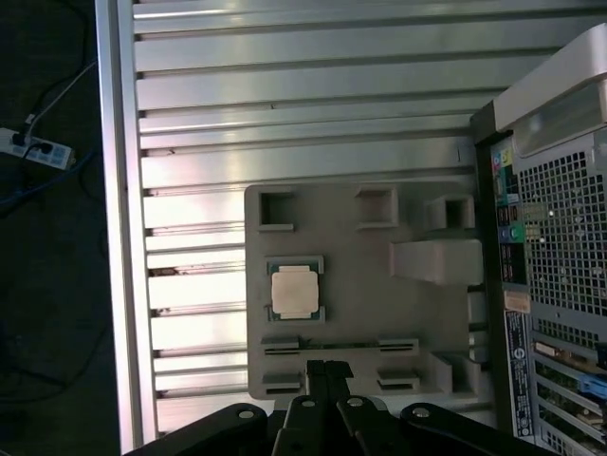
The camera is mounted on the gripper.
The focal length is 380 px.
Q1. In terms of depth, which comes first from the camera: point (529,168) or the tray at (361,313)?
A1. Point (529,168).

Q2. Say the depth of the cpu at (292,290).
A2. About 13.8 in.

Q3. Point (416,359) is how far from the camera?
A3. About 14.4 in.

